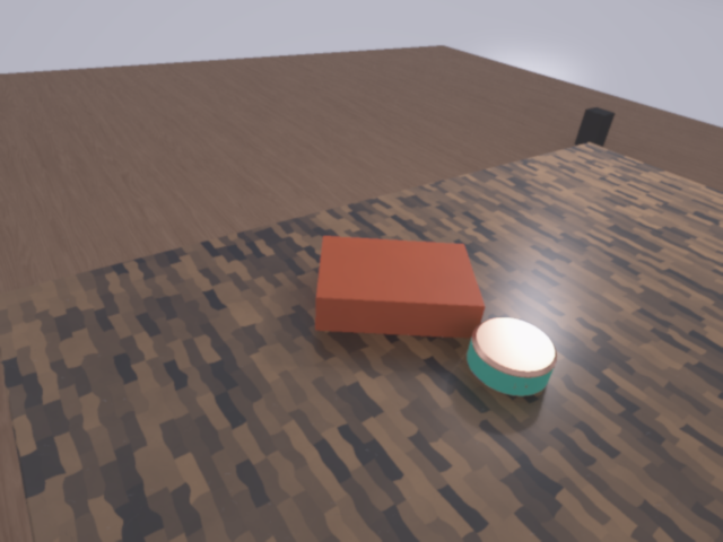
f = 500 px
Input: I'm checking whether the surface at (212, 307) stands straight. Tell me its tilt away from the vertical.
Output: Around 90 degrees
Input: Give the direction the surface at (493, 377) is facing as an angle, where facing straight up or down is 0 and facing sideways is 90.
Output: Around 90 degrees
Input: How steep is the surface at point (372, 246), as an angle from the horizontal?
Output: Around 0 degrees
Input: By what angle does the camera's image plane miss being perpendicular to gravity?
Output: Around 56 degrees
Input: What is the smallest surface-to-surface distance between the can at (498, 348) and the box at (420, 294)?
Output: Around 0.6cm
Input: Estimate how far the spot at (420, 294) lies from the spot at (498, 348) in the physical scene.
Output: Around 10.0cm
